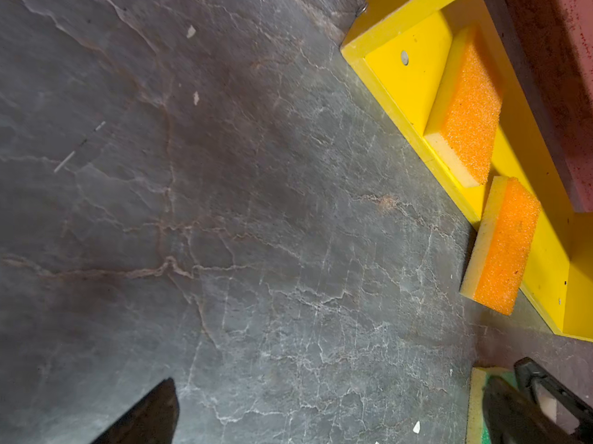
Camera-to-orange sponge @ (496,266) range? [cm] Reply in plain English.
About 29.3 cm from the camera.
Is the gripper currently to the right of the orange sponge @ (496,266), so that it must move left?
no
